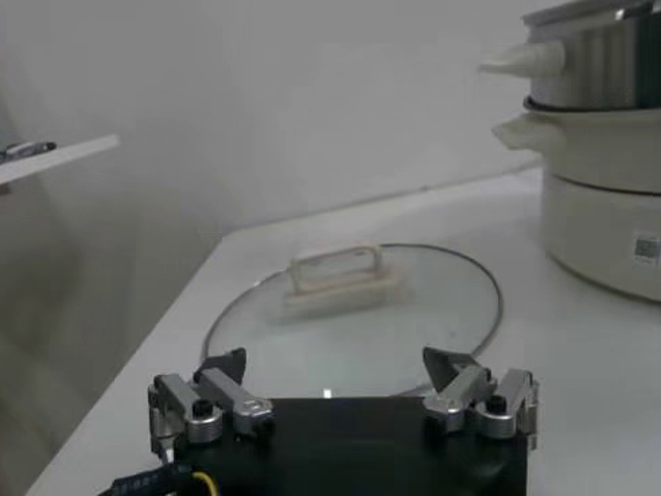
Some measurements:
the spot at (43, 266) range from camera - 84.9 cm
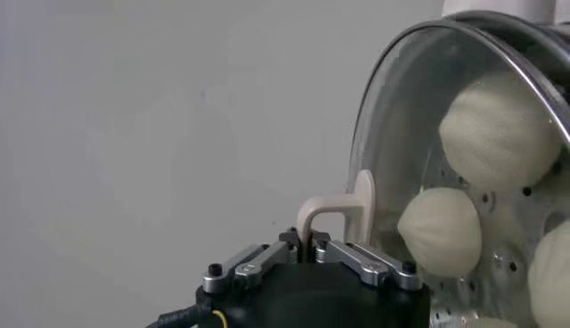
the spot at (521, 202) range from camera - 19.2 cm
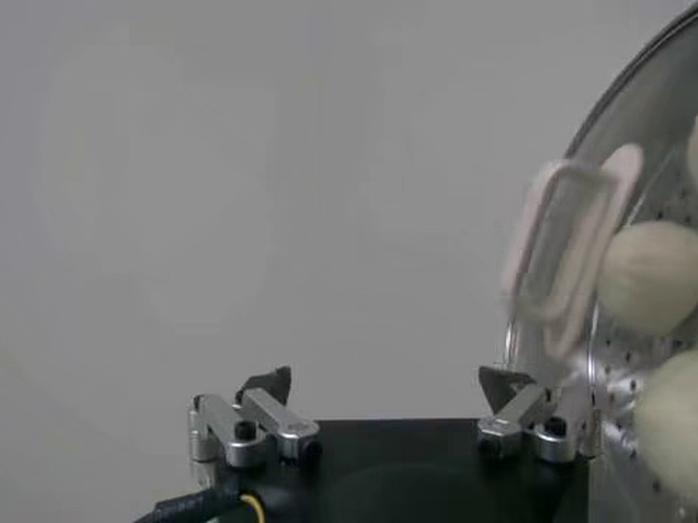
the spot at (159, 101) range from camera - 57.0 cm
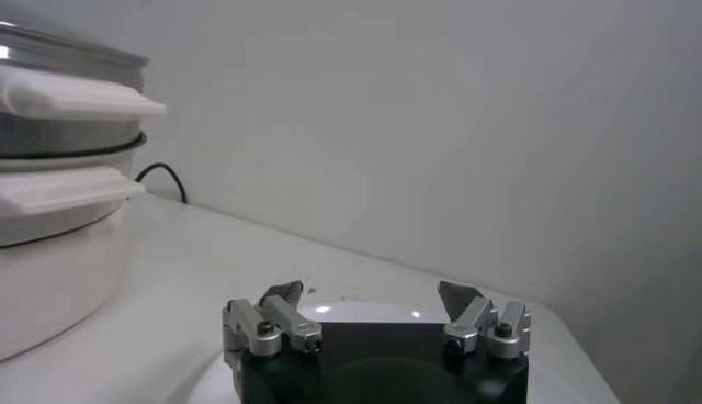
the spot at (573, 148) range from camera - 48.7 cm
